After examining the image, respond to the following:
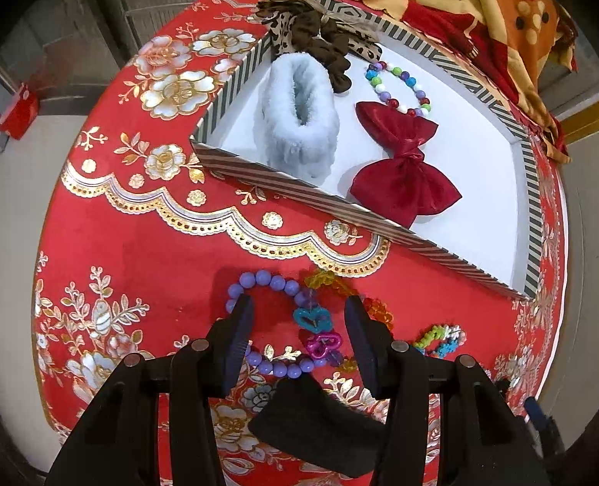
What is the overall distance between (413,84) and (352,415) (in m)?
0.295

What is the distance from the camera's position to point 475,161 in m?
0.190

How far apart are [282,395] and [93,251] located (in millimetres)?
162

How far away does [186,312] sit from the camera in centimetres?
13.2

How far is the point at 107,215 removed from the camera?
0.415ft

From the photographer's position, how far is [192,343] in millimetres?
77

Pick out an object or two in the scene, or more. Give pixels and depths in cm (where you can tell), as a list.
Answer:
- purple bead bracelet (262, 282)
- striped tray (301, 189): 12.3 cm
- multicoloured bead bracelet (401, 85)
- colourful bracelet (440, 338)
- orange bead strand (374, 305)
- red bow (405, 174): 14.6 cm

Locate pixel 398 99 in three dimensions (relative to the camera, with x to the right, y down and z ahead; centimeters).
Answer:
(9.2, -13.3, 17.8)

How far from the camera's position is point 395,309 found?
0.157 m

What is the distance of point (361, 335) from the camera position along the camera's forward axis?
0.091 m

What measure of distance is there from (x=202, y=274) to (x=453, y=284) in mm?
193

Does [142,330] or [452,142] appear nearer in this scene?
[142,330]

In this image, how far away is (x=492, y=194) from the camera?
0.191 meters

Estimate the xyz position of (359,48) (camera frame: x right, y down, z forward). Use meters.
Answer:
(0.057, -0.187, 0.165)

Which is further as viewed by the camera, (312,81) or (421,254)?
(421,254)

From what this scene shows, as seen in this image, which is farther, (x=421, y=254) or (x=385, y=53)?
(x=385, y=53)

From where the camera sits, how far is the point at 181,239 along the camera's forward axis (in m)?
0.136

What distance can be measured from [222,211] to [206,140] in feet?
0.150
